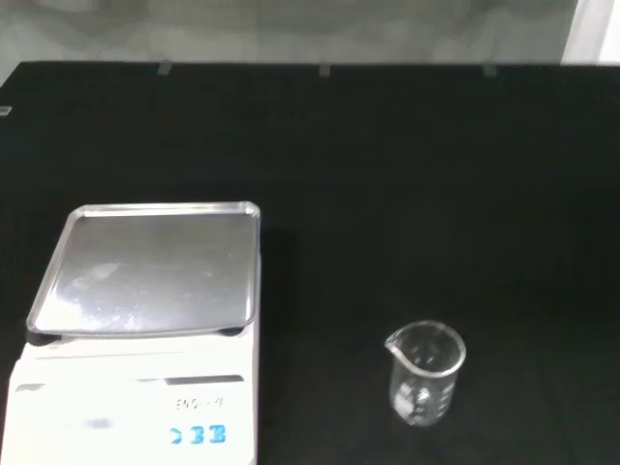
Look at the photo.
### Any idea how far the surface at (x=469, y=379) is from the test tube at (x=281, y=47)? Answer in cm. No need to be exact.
I can't spot any test tube.

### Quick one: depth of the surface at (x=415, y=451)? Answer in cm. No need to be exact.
Approximately 48 cm

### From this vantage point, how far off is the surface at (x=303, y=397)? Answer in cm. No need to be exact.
Approximately 51 cm

